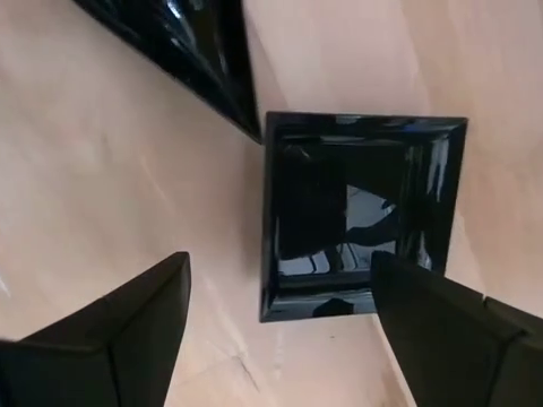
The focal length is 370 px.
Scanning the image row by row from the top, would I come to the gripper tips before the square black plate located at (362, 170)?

no

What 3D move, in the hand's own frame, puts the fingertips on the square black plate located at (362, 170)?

right 2.5 centimetres, up 2.7 centimetres, forward 1.6 centimetres

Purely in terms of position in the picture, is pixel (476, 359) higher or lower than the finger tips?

lower

